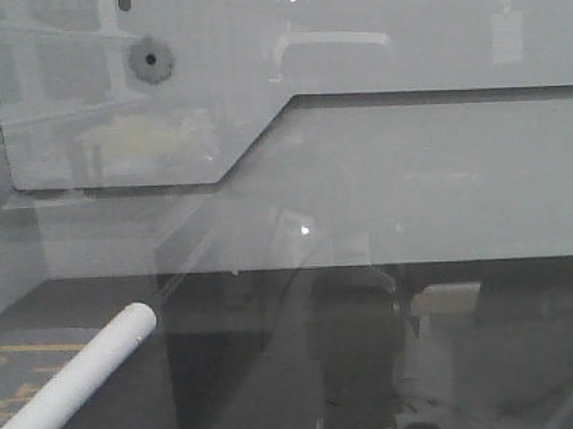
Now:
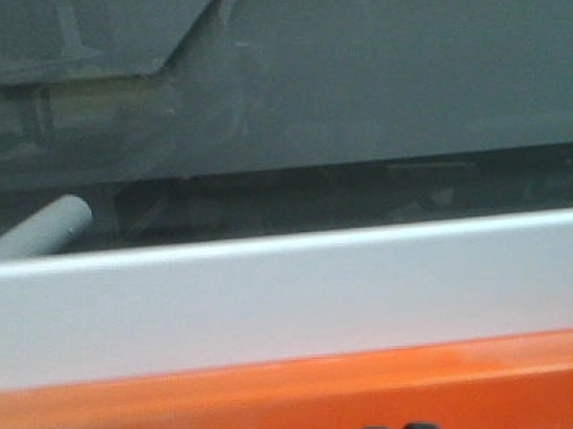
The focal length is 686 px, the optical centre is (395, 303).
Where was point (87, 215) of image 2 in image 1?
[152, 320]
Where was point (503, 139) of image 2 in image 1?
[523, 250]
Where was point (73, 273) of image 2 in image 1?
out of view
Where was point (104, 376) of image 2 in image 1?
out of view
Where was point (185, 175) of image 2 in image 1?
[231, 269]
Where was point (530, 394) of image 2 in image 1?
out of view
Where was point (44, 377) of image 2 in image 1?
out of view
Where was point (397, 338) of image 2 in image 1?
out of view
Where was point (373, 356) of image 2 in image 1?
out of view
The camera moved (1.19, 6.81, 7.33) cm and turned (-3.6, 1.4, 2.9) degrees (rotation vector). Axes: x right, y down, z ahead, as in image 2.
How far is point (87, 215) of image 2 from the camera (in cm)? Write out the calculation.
Same point in image 1: (152, 320)
Lens distortion: small
With the camera's turn undone = (152, 320) rotated by (3.6, -1.4, -2.9) degrees = (133, 290)
Shift in y = 290 - 215 = 75 px
Pixels from centre = 290 - 303 = -13 px
Depth = (focal length × move down - pixels from centre × move ahead) / shift = (686 × 6.81 - (-13) × 7.33) / 75 = (4671.66 - (-95.29)) / 75 = 4766.95 / 75 = 63.6 cm
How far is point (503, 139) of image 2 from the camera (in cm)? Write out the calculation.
Same point in image 1: (523, 250)
Lens distortion: small
With the camera's turn undone = (523, 250) rotated by (3.6, -1.4, -2.9) degrees = (503, 201)
Shift in y = 201 - 139 = 62 px
Pixels from centre = 201 - 303 = -102 px
Depth = (focal length × move down - pixels from centre × move ahead) / shift = (686 × 6.81 - (-102) × 7.33) / 62 = (4671.66 - (-747.66)) / 62 = 5419.32 / 62 = 87.4 cm
